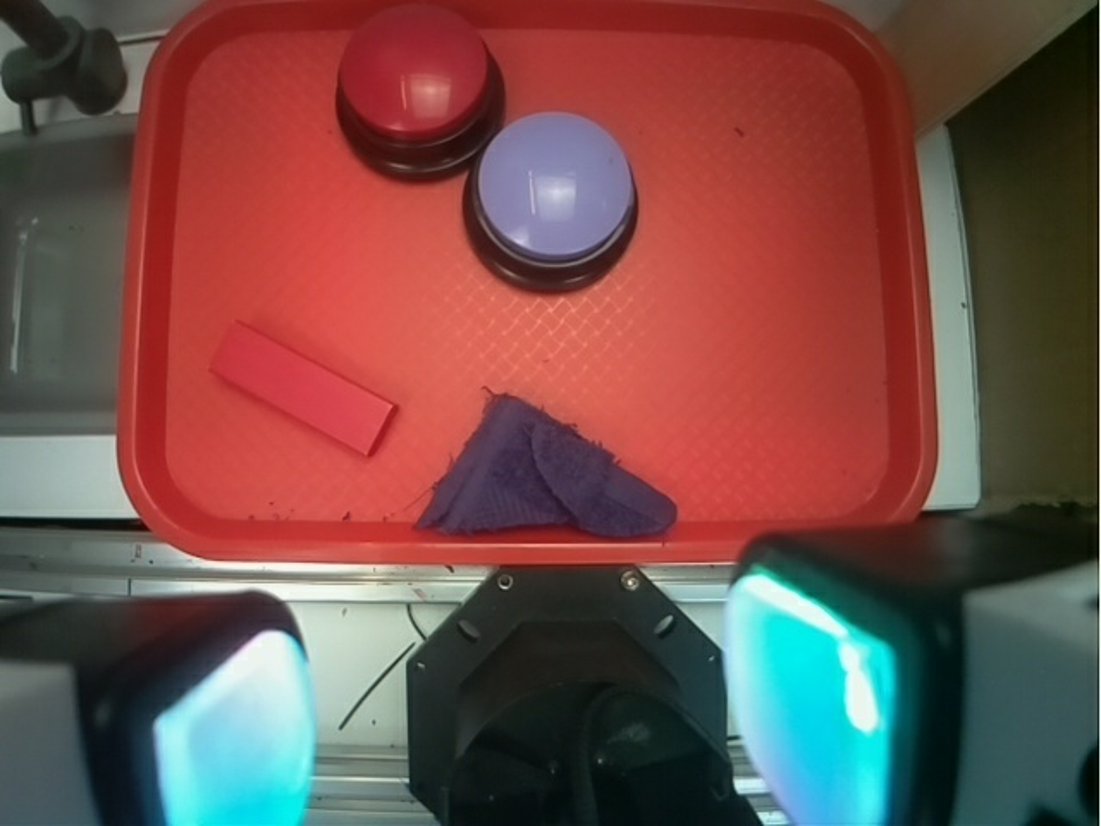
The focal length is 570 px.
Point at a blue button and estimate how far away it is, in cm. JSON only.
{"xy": [554, 193], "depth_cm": 25.6}
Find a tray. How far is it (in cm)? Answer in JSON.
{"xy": [775, 345], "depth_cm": 28.8}
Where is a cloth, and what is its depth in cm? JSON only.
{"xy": [551, 480], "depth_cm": 26.4}
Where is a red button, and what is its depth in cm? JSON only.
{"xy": [417, 83], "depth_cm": 25.7}
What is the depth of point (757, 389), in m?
0.287
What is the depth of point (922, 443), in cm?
27.6
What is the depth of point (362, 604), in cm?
27.8
